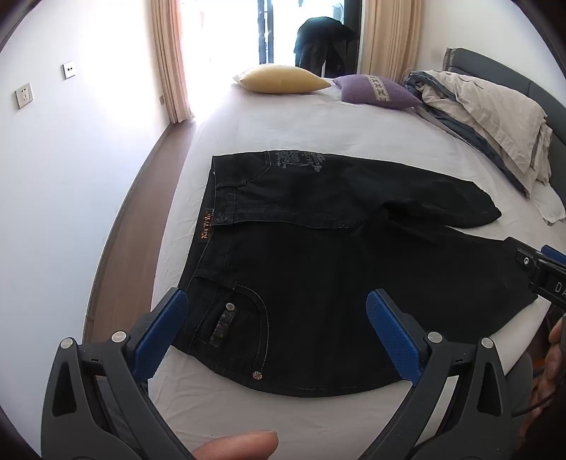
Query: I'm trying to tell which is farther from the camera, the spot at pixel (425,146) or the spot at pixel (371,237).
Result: The spot at pixel (425,146).
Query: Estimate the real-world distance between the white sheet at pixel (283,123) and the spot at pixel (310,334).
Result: 622 mm.
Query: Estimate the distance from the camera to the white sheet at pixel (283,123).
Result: 651 mm.
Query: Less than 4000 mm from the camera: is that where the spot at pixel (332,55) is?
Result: Yes.
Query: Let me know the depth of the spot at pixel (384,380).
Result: 204 mm.
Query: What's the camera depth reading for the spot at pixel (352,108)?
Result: 828 mm.
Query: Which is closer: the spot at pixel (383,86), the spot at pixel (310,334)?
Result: The spot at pixel (310,334).
